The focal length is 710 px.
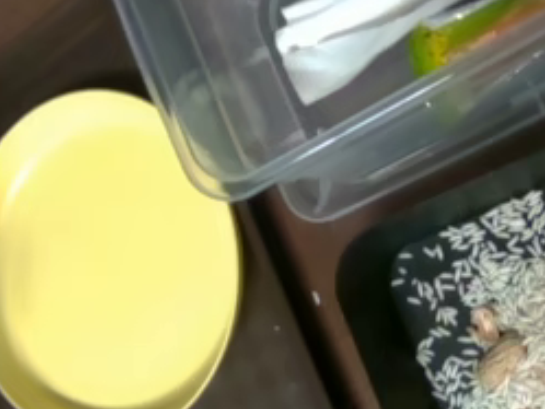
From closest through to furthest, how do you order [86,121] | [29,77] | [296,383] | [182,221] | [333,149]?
1. [333,149]
2. [296,383]
3. [182,221]
4. [86,121]
5. [29,77]

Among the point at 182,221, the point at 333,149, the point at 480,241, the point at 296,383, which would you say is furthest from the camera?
the point at 182,221

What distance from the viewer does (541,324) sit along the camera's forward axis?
280 mm

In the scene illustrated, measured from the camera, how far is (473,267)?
11.81 inches

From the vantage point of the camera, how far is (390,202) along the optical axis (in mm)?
319

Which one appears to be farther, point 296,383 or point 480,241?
point 296,383

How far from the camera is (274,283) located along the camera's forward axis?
0.344 m

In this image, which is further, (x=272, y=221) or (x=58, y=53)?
(x=58, y=53)

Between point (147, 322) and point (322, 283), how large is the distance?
10.1 centimetres

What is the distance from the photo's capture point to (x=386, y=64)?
0.308 m

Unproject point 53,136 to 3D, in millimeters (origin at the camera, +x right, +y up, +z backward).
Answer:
(-120, 37, -400)

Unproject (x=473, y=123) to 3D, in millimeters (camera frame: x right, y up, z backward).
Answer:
(83, 33, -291)

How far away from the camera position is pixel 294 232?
0.341 meters

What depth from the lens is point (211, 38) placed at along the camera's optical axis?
30.1 centimetres

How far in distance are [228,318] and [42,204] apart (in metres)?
0.137

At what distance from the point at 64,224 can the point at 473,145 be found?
0.753ft

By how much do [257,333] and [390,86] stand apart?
134mm

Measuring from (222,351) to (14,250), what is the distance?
155 millimetres

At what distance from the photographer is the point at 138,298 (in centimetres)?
37.7

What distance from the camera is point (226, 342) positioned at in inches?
13.29

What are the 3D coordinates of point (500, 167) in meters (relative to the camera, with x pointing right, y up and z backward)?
(0.094, 0.015, -0.291)

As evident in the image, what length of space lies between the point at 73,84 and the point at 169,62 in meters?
0.156

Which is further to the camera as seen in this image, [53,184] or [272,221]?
[53,184]
